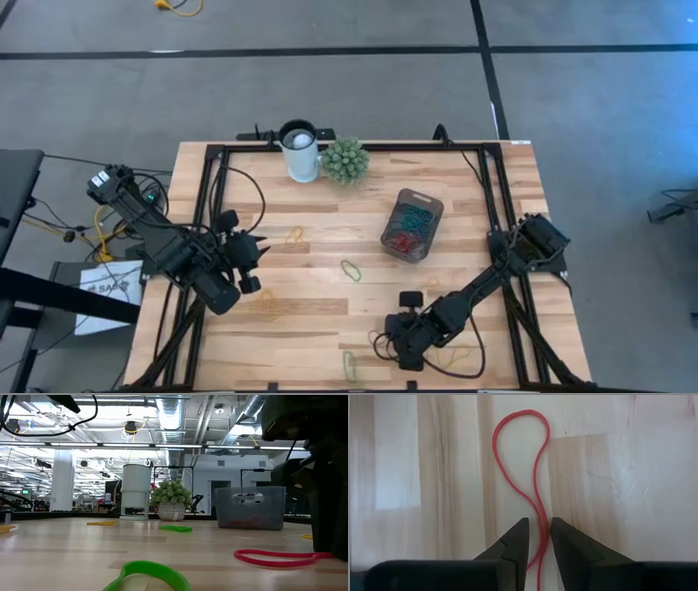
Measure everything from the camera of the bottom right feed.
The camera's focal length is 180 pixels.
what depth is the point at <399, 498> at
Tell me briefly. In camera coordinates, the point at <399, 498> has a depth of 0.112 metres.
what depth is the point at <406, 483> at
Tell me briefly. In camera coordinates, the point at <406, 483> has a depth of 0.112 metres.
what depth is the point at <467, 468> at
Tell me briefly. In camera coordinates, the point at <467, 468> has a depth of 0.108 metres.
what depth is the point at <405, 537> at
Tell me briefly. In camera coordinates, the point at <405, 537> has a depth of 0.112 metres.
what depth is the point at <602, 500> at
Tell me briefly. In camera coordinates, the point at <602, 500> has a depth of 0.101 metres.
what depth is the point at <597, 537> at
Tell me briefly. In camera coordinates, the point at <597, 537> has a depth of 0.102 metres.
